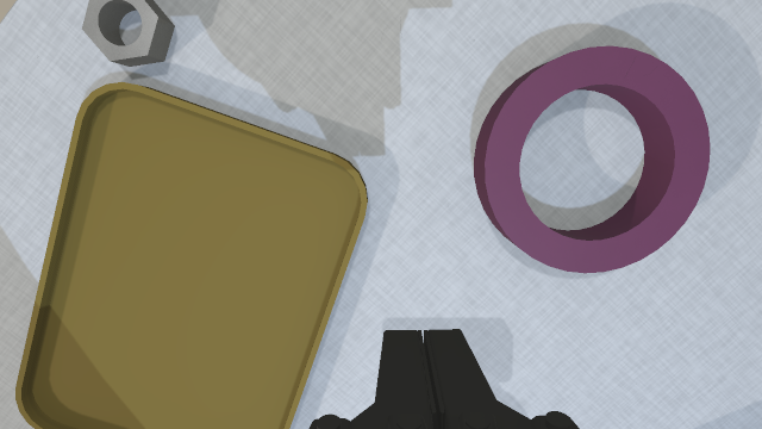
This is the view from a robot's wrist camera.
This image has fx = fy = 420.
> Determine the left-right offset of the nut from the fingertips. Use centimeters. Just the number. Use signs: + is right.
-14.5
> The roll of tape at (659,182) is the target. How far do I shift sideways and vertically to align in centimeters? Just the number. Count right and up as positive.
[+12.9, +4.0]
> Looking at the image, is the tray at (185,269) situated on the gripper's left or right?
left
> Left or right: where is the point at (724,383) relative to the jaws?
right
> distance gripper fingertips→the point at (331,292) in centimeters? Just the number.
12.2
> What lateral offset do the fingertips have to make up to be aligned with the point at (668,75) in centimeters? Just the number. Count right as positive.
+12.3
